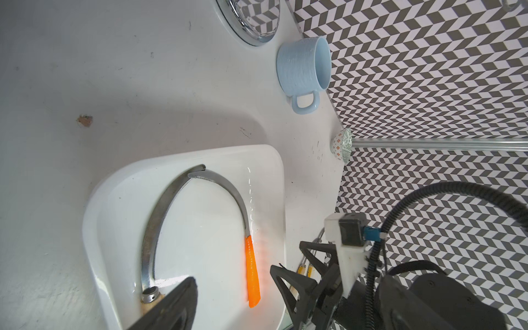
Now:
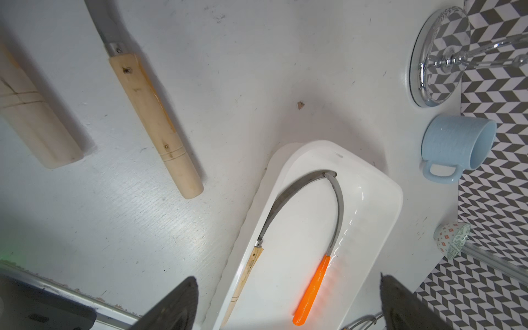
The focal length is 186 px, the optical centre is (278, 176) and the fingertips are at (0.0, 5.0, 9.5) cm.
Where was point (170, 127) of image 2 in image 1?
out of view
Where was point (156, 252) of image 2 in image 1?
out of view
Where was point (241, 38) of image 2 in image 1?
out of view
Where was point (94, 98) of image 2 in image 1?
out of view
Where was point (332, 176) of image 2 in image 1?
[200, 172]
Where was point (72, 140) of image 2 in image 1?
out of view
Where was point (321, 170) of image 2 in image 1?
[182, 174]
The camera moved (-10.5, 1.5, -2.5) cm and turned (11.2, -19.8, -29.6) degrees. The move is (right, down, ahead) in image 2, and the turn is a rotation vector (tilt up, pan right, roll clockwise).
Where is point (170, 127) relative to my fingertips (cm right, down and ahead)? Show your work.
Match in image 1: out of view, so can't triangulate
Estimated depth ≈ 18.2 cm
Right of the camera ≈ -10.7 cm
Down from the camera ≈ -4.5 cm
From the fingertips = (right, down, depth) - fingertips = (-10.7, -4.5, 18.2) - (0.0, 5.0, 9.5) = (-10.7, -9.5, 8.7) cm
Between the fingers? no
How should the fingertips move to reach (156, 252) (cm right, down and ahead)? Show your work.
Match in image 1: out of view, so can't triangulate
Estimated depth ≈ 22.8 cm
Right of the camera ≈ -15.1 cm
Down from the camera ≈ 8.8 cm
From the fingertips = (right, down, depth) - fingertips = (-15.1, 8.8, 22.8) - (0.0, 5.0, 9.5) = (-15.1, 3.8, 13.3) cm
Between the fingers? no
